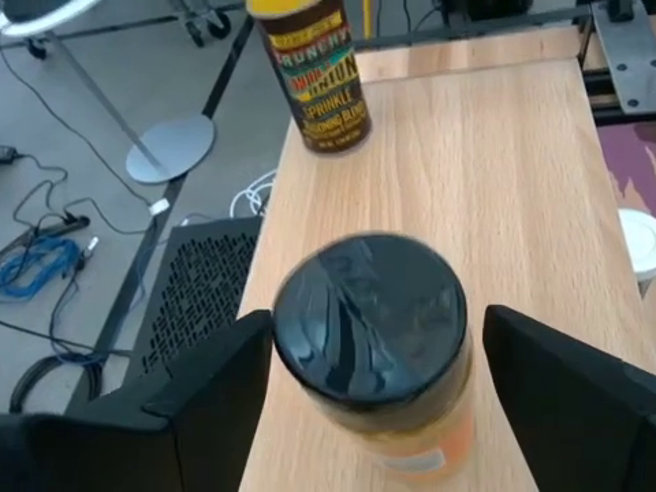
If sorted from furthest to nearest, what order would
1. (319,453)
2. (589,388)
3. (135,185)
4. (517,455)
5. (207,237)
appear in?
(135,185), (207,237), (319,453), (517,455), (589,388)

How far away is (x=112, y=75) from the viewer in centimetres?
240.0

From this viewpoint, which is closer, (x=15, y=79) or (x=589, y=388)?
(x=589, y=388)

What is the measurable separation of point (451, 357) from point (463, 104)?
0.24 metres

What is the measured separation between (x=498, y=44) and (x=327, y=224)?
421mm

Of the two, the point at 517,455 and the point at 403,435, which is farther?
the point at 517,455

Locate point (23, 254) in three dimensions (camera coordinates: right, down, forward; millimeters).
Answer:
(-1179, 35, 1748)

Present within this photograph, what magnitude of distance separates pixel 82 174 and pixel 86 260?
519 millimetres

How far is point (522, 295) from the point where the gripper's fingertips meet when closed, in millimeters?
124

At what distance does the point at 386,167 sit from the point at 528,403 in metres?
0.21

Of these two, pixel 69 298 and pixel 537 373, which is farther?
pixel 69 298

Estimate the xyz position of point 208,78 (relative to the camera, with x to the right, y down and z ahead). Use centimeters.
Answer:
(-57.1, -80.3, 214.6)

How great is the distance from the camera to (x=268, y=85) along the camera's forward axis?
1995 mm

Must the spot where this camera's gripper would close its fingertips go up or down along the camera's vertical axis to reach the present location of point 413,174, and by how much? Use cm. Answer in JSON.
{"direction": "up", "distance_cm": 6.3}

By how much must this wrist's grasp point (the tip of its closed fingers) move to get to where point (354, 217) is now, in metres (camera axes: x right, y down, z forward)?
(0.002, -0.036, 0.150)

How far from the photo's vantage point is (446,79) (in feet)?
1.00

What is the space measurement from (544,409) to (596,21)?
0.56 metres

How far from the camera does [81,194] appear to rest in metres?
1.89

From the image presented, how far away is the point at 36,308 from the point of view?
158.4 centimetres

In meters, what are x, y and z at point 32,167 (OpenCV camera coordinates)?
(-1.379, -0.367, 2.103)

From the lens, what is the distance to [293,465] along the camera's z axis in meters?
0.19

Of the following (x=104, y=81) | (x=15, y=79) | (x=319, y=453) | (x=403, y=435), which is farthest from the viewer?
(x=15, y=79)

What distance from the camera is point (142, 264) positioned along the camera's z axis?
61.89 inches

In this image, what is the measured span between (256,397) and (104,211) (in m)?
1.91

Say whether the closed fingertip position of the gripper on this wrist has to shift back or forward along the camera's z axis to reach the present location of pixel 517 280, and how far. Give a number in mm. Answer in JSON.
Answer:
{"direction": "forward", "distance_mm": 101}

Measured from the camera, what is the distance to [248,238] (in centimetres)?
71.6

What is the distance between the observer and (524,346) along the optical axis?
0.09 m
